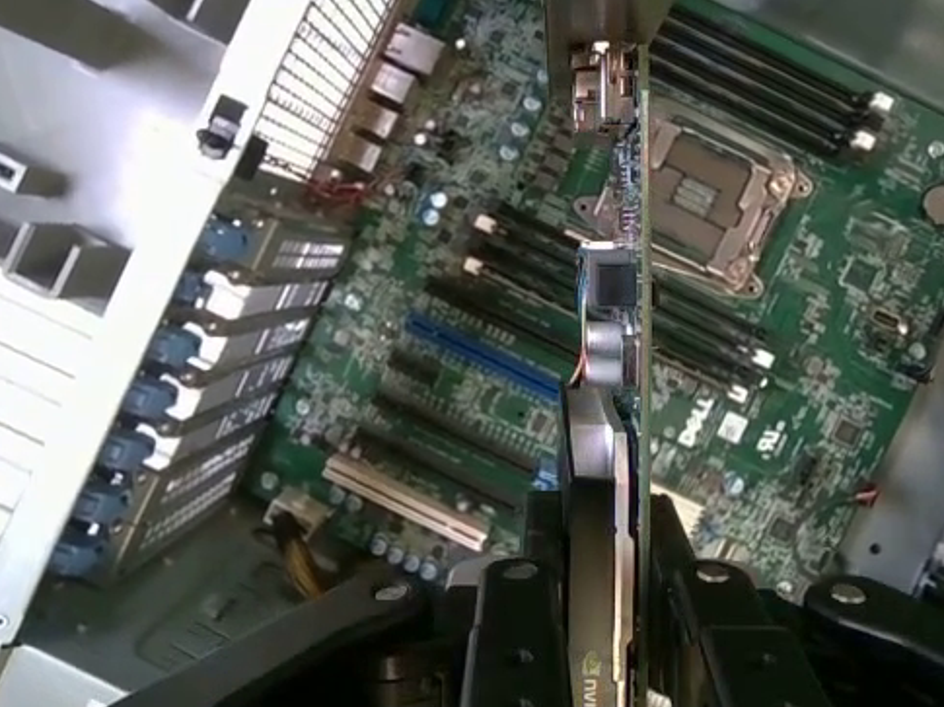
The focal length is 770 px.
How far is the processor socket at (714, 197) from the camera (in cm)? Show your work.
True span: about 7.1 cm
Opposite edges: (686, 271), (738, 136)
Apparent span = sqrt((738 - 686)^2 + (271 - 136)^2) = 145 px
Distance from the camera = focal length * true span / apparent span = 770 * 7.1 / 145 = 37.7 cm
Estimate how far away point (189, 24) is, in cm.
38.1
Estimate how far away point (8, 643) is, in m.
0.24
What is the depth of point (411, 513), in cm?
37.0
